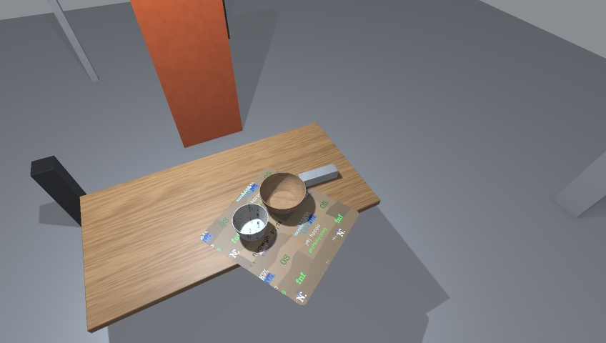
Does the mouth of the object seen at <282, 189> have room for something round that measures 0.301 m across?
no
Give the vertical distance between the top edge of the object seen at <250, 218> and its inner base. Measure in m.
about 0.071 m
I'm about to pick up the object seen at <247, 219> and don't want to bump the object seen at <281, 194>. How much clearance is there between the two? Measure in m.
about 0.016 m
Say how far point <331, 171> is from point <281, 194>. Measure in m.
about 0.224 m
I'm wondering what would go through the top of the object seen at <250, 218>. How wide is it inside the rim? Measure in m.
about 0.122 m
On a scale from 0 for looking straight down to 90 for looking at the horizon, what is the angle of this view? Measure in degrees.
about 41°
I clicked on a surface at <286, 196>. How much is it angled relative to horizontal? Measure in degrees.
about 0°
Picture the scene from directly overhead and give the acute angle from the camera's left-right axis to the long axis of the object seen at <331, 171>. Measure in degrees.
about 23°
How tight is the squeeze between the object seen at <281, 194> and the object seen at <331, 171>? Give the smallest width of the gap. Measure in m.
about 0.019 m
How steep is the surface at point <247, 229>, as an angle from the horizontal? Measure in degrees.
about 0°
